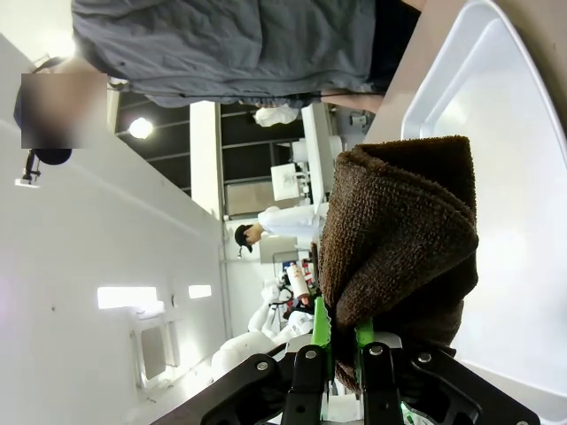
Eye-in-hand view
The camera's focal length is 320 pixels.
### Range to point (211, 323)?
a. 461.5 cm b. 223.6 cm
a

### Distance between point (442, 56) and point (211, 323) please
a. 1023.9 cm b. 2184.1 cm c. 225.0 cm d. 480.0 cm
d

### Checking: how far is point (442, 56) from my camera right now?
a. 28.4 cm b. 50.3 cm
a

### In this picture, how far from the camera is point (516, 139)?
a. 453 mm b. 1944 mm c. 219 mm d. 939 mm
c

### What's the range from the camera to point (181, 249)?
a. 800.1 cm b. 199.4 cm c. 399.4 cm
c

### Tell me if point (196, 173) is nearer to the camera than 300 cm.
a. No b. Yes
a

